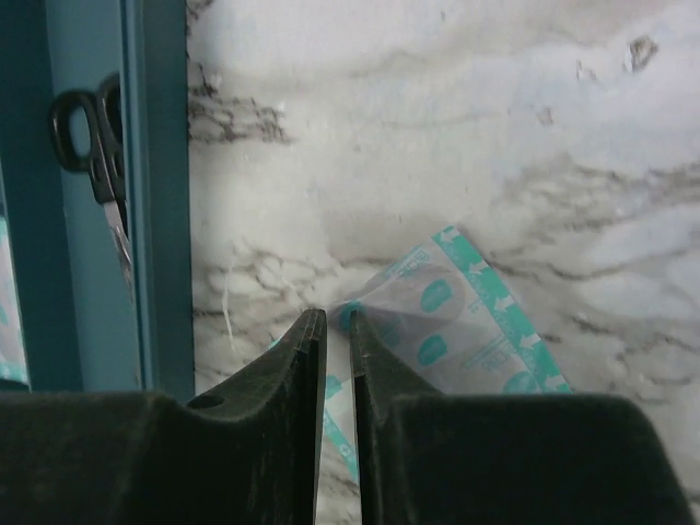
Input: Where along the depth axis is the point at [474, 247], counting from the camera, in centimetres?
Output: 13.3 cm
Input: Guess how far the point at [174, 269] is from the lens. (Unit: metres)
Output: 0.166 m
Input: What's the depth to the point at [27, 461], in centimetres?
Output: 3.1 cm
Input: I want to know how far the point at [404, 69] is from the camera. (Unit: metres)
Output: 0.130 m
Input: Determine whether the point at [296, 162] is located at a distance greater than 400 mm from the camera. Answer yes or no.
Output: no
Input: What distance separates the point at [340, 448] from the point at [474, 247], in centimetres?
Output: 9.6 cm
